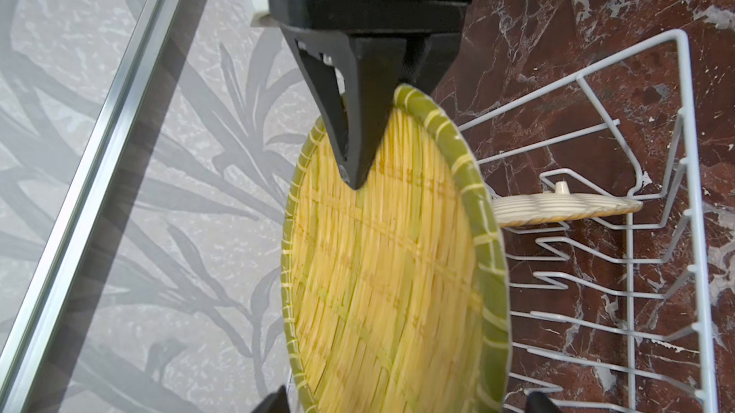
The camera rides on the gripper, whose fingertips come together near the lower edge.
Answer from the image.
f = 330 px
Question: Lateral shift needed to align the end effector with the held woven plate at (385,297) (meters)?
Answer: Left by 0.011 m

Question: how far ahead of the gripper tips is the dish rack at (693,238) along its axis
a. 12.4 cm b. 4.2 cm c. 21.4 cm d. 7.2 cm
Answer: d. 7.2 cm

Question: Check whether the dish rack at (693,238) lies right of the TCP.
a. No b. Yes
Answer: b. Yes

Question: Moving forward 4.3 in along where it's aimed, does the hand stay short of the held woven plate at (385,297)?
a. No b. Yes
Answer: a. No

